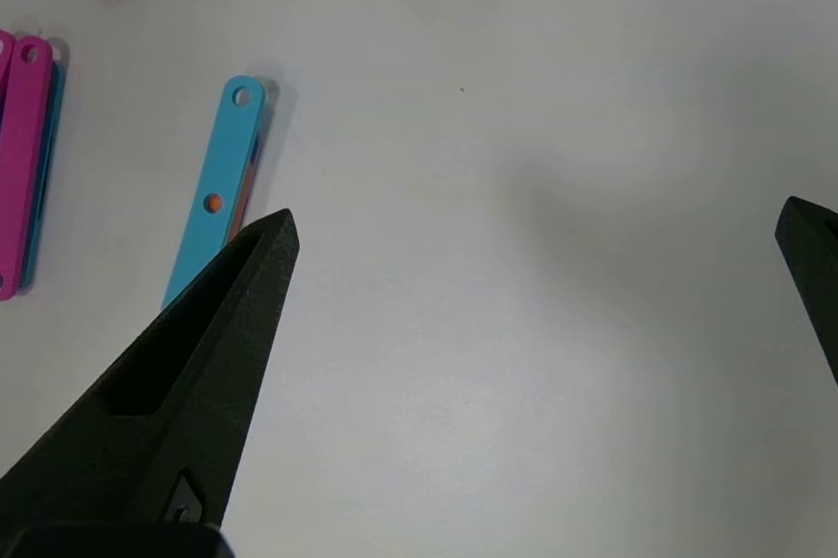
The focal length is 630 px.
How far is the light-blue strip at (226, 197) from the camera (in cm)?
27.9
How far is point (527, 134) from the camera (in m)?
0.272
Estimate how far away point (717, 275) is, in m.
0.256
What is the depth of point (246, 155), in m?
0.280
